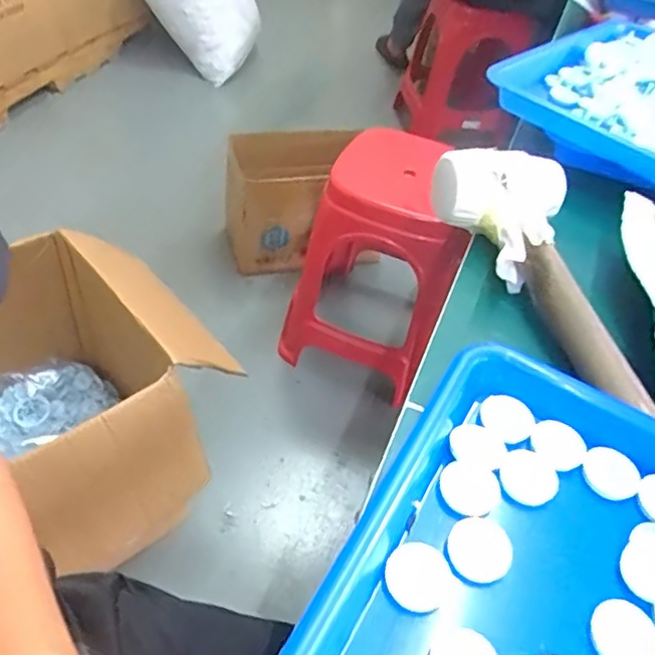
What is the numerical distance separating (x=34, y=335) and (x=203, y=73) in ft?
4.981

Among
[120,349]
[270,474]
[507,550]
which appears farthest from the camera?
[270,474]

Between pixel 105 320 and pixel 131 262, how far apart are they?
10.8 cm

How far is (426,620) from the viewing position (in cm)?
28.5

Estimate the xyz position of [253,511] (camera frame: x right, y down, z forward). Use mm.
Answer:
(-135, 336, 1094)

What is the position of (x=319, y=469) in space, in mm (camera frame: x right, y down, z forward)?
(-15, 279, 1176)

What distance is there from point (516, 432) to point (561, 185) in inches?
9.80

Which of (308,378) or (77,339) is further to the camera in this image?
(308,378)

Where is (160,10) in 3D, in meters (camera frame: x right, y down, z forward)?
(-0.624, -1.182, 2.239)

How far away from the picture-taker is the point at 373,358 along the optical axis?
123.9 centimetres

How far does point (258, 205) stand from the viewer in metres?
1.418

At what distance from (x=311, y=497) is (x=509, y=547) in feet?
2.794

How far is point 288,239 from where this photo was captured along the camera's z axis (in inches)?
56.90

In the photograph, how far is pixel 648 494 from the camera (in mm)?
333

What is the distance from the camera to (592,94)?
2.125 ft

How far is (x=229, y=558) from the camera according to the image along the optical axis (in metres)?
1.033

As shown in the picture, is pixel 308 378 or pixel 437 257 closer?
pixel 437 257

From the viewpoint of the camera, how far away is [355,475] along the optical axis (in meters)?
1.171

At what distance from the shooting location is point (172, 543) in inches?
40.82

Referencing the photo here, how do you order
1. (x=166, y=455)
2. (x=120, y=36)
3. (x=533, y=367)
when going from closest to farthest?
(x=533, y=367), (x=166, y=455), (x=120, y=36)

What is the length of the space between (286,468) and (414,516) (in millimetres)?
873

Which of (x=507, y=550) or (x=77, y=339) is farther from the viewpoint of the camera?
(x=77, y=339)

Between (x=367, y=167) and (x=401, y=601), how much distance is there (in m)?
1.008
